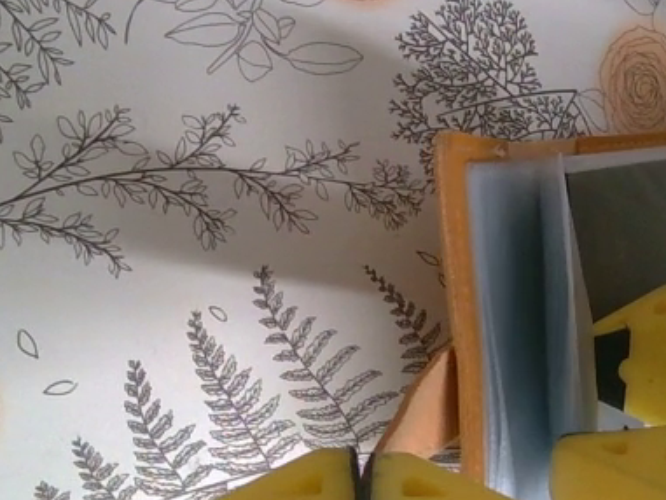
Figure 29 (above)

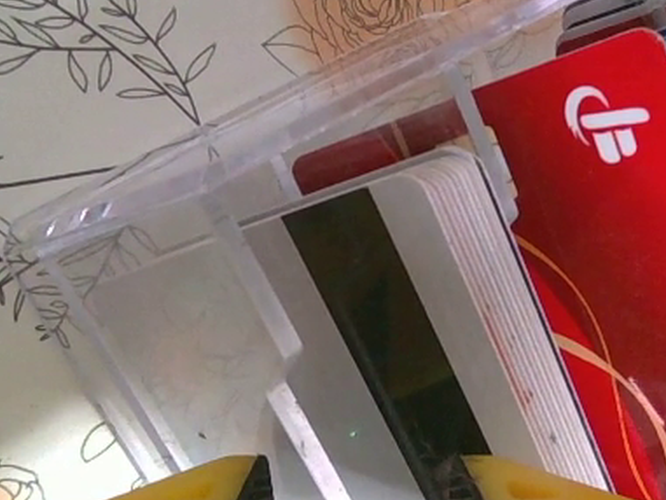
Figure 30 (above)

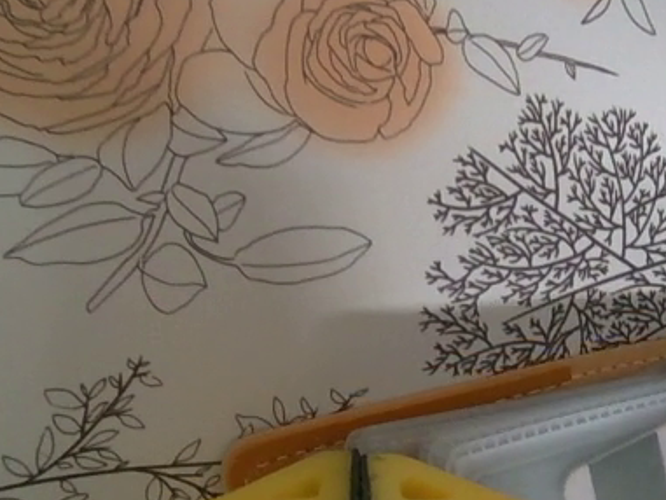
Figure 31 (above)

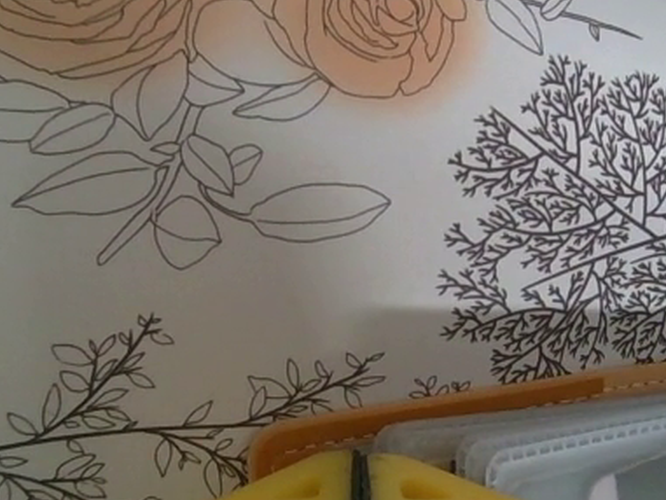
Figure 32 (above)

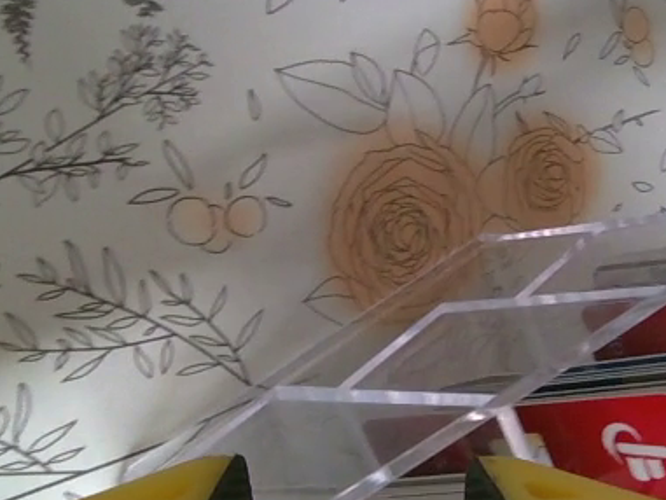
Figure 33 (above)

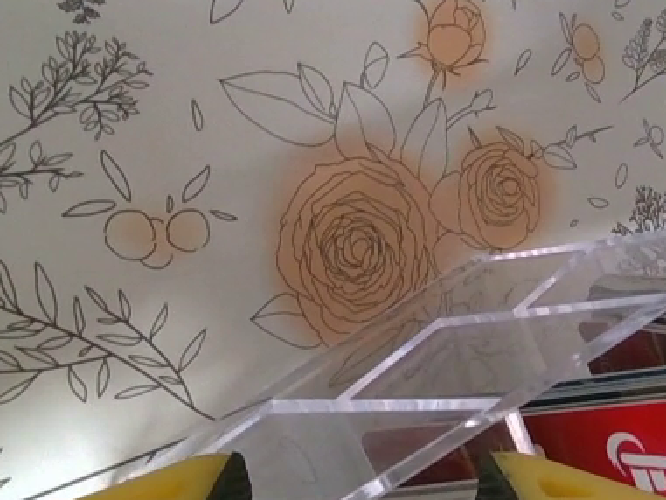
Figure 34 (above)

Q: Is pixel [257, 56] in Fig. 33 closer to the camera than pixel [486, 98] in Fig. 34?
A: Yep
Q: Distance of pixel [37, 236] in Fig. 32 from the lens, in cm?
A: 8.9 centimetres
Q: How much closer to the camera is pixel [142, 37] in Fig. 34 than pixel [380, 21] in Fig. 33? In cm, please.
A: 2.0 centimetres
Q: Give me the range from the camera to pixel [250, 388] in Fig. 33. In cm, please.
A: 13.5 centimetres
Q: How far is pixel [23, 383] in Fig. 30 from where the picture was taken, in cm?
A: 10.7 centimetres
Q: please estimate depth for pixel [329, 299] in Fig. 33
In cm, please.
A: 14.2 centimetres
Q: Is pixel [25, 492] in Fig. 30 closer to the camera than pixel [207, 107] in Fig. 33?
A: Yep
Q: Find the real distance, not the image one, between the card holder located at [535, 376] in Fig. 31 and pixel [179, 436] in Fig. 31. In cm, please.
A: 5.8 centimetres
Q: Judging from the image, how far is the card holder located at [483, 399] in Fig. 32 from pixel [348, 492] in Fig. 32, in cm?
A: 3.7 centimetres
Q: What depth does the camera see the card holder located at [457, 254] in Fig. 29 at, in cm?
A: 13.4 centimetres
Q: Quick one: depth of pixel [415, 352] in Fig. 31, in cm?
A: 10.7 centimetres
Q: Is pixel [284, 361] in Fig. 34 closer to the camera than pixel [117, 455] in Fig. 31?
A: Nope
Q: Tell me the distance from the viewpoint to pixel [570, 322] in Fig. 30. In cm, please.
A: 9.8 centimetres
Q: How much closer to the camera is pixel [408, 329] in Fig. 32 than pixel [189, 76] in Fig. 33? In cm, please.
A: 2.4 centimetres
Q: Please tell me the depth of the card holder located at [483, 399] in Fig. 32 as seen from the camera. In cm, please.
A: 10.7 centimetres
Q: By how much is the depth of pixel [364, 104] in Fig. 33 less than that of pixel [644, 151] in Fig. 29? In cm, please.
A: 5.2 centimetres
